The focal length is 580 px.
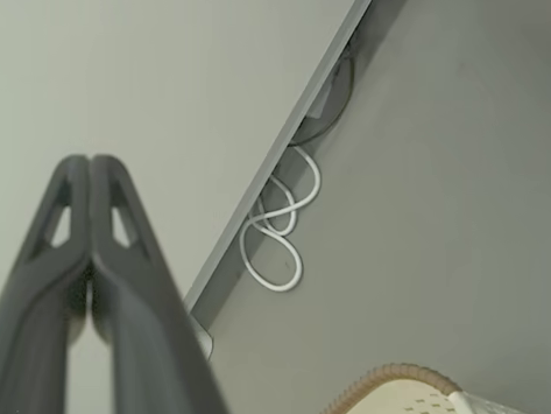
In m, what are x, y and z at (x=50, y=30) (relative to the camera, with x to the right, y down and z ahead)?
(-0.247, -0.199, 0.594)

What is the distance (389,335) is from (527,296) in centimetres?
15.1

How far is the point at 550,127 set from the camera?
601 millimetres

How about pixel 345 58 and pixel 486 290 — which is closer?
pixel 486 290

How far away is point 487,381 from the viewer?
589 millimetres

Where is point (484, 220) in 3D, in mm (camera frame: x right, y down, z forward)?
(191, 10, 631)

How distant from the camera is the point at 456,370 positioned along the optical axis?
61.4 centimetres

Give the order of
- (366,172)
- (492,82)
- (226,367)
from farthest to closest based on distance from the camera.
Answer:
(226,367) > (366,172) > (492,82)

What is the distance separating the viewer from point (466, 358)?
611mm

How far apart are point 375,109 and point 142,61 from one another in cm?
30.6

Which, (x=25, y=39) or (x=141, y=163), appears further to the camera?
(x=141, y=163)

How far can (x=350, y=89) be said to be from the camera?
83.1 cm

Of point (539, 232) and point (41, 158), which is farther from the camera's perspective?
point (41, 158)

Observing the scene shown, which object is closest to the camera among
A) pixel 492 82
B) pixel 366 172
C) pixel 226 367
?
pixel 492 82

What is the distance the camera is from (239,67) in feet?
2.353

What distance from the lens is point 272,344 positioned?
0.832 metres

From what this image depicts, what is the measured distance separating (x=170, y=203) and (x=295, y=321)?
222 millimetres

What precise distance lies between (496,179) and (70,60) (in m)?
0.458

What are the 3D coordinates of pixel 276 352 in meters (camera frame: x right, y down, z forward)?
(-0.003, 0.193, 0.821)

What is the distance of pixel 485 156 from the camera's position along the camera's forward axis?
64.8 cm

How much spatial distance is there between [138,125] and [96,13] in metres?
0.154

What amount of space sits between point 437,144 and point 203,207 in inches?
11.75

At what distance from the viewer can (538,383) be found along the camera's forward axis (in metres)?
0.556
